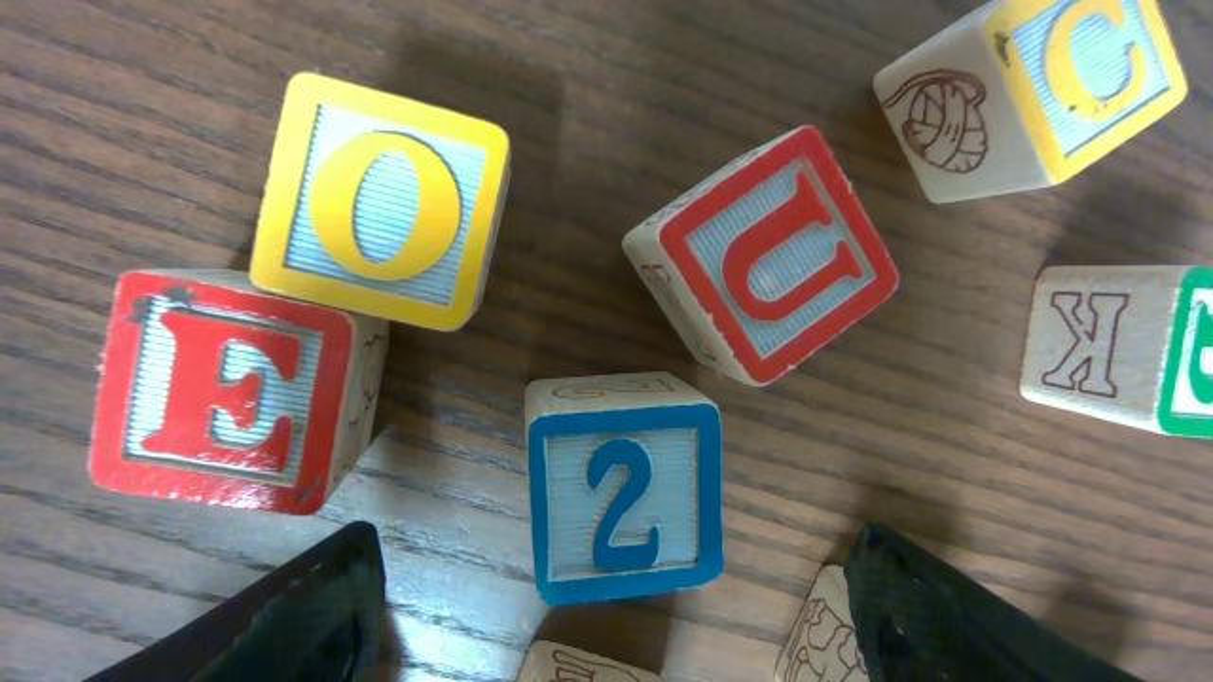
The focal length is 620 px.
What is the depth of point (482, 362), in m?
0.12
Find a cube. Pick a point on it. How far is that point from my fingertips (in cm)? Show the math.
Where the fingertips would meet: pixel (605, 559), depth ≈ 9.5 cm
Cube: pixel (241, 370), depth ≈ 8.2 cm
Forward = object depth - fingertip depth = 8.2 - 9.5 = -1.3 cm
Right of the fingertips ≈ -4.8 cm
Down from the fingertips ≈ -3.0 cm
Distance = √(forward² + right² + down²) = √((-1.3)² + (-4.8)² + (-3.0)²) = 5.8 cm
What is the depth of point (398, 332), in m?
0.11
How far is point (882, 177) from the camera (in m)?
0.12
